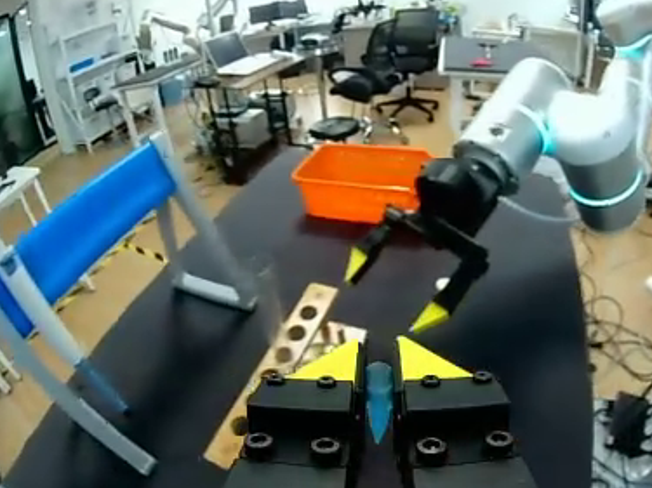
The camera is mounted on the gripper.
Q1. Is the wooden rack at column 306, row 327 less than 600 millimeters out from the lens? True or false?
A1. True.

Q2. Compute the depth of pixel column 251, row 110 in camera coordinates. (Unit: mm)
A2. It's about 2767 millimeters away.

Q3. Say how far the blue stand at column 91, row 230 is from pixel column 192, row 176. (Unit: mm)
A3. They're about 2547 millimeters apart.

